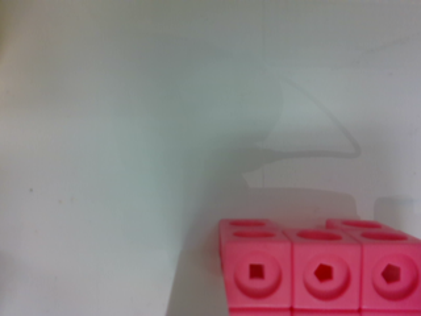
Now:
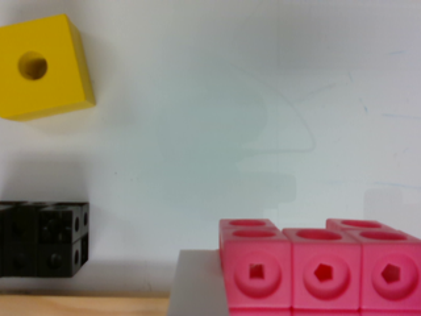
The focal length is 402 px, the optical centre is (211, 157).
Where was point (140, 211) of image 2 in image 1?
[98, 249]
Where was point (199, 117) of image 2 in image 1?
[201, 83]
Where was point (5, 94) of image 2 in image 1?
out of view
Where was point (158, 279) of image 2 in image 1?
out of view
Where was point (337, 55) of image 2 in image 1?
out of view
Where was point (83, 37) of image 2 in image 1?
out of view
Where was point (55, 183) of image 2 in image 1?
out of view
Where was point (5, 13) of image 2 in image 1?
out of view
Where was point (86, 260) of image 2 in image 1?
out of view
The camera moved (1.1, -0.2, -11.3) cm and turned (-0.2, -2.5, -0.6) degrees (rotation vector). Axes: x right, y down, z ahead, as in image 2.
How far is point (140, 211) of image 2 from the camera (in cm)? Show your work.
In image 1: (98, 249)
Lens distortion: small
Corrected for the turn = (98, 249) rotated by (0.2, 2.5, 0.6) degrees = (116, 245)
Parallax in y = 245 - 211 = 34 px
Pixels from centre = 245 - 157 = 88 px
Depth = (focal length * move down - pixels from centre * move ahead) / parallax = (402 * (-0.2) - 88 * (-11.3)) / 34 = (-80.4 - (-994.4)) / 34 = 914 / 34 = 26.9 cm
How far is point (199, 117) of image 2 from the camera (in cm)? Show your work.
In image 1: (201, 83)
Lens distortion: small
Corrected for the turn = (201, 83) rotated by (0.2, 2.5, 0.6) degrees = (219, 82)
Parallax in y = 82 - 117 = -35 px
Pixels from centre = 82 - 157 = -75 px
Depth = (focal length * move down - pixels from centre * move ahead) / parallax = (402 * (-0.2) - (-75) * (-11.3)) / (-35) = (-80.4 - 847.5) / (-35) = -927.9 / (-35) = 26.5 cm
